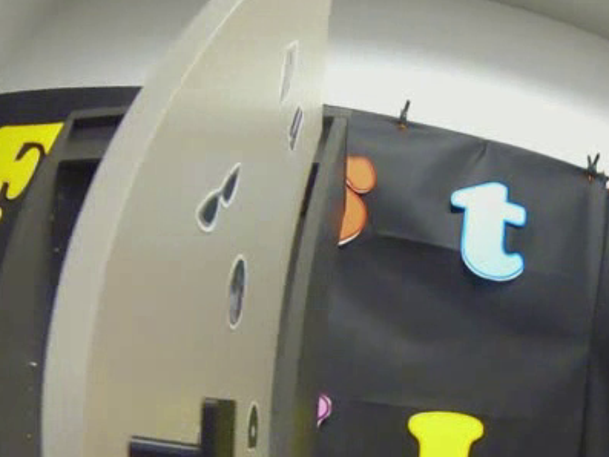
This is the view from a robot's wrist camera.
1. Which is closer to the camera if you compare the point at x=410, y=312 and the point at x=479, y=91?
The point at x=410, y=312.
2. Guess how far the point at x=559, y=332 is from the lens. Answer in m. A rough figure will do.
1.07 m.
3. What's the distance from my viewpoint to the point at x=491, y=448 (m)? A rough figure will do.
0.95 m.
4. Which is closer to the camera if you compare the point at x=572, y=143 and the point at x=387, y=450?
The point at x=387, y=450.
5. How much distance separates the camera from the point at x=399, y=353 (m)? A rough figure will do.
1.02 m.
